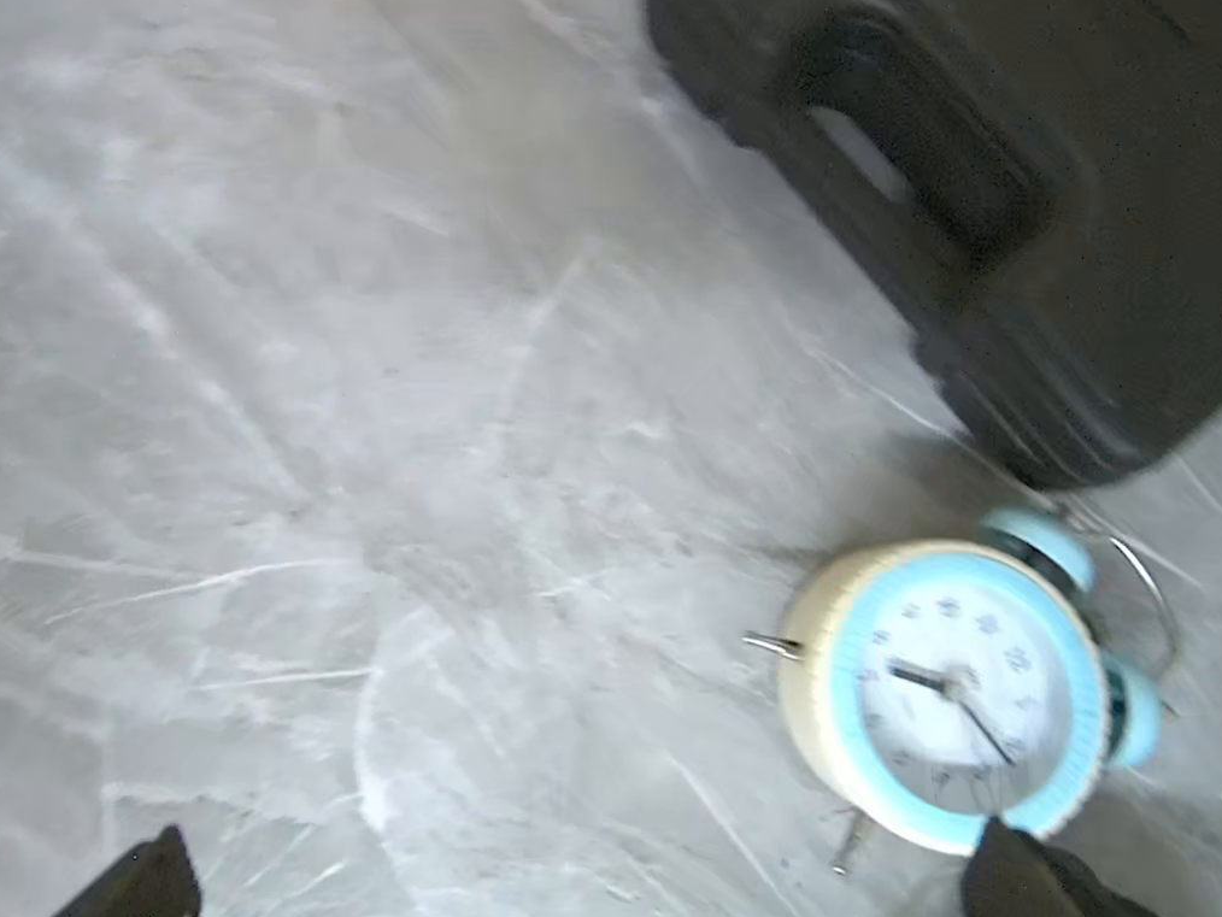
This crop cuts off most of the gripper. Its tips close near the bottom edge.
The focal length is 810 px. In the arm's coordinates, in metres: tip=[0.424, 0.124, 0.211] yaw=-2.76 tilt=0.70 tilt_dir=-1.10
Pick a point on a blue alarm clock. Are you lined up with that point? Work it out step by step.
Blue alarm clock: pixel (962, 711)
Going straight down, the gripper lands at: (606, 716)
Offset right in the picture ≈ 0.107 m
Offset up in the picture ≈ 0.007 m
Picture right, in the arm's axes = (cos(yaw), sin(yaw)) = (cos(-2.76), sin(-2.76)) = (-0.928, -0.372)
Picture up, in the arm's axes = (-sin(yaw), cos(yaw)) = (0.372, -0.928)
Move = offset right × picture right + offset up × picture up = 0.107 × (-0.928, -0.372) + 0.007 × (0.372, -0.928) = (-0.097, -0.046) m
Target = tip + move = (0.424, 0.124) + (-0.097, -0.046) = (0.327, 0.078) m
Length of the move = √((-0.097)² + (-0.046)²) = 0.107 m
Lined up (within 0.02 m)? 0.107 ≥ 0.02, so no
